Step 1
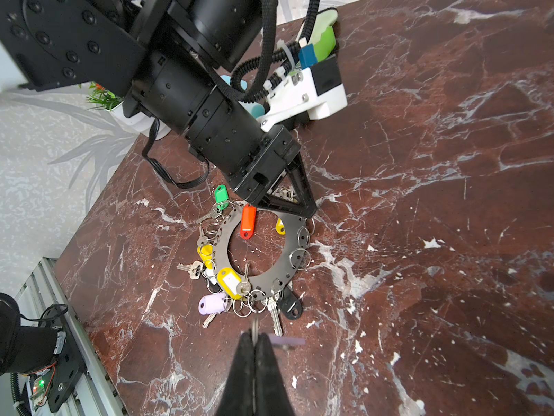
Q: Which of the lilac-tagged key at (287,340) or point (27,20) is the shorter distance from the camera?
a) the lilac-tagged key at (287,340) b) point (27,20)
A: b
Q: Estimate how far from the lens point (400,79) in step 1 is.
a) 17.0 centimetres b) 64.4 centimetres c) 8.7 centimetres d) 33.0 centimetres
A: d
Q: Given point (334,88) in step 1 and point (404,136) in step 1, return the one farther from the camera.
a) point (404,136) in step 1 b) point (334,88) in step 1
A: a
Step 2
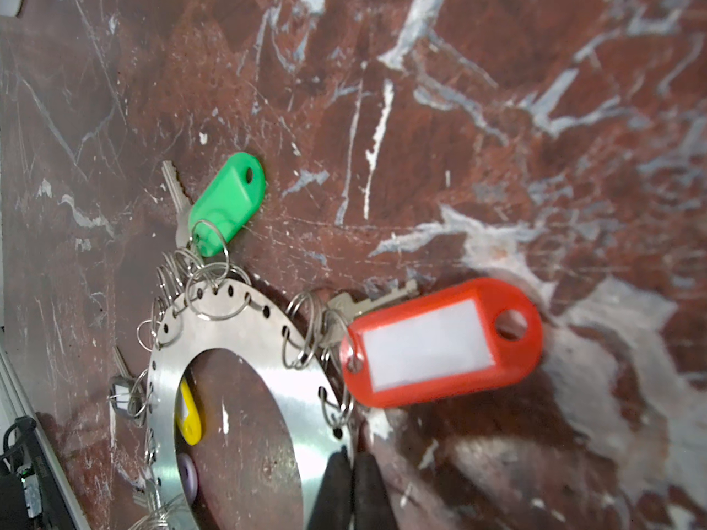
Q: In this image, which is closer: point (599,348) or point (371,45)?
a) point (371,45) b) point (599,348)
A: b
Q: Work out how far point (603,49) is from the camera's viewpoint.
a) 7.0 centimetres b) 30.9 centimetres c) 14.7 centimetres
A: a
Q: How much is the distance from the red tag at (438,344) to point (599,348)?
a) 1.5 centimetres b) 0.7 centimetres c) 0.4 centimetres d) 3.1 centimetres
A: d
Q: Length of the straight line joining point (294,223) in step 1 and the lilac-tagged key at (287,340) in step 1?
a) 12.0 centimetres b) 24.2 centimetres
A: a
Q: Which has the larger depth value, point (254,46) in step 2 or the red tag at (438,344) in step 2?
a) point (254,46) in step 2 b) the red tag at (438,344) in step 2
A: a
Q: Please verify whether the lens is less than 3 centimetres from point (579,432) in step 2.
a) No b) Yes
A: a
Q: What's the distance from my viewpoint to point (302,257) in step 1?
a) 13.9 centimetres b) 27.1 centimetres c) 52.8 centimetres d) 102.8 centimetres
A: b
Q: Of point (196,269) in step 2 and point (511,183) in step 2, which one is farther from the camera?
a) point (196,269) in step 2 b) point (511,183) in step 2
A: a
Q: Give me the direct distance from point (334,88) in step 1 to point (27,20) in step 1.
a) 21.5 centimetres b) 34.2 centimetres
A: a
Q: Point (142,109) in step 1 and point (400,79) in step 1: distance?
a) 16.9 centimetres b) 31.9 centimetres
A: b
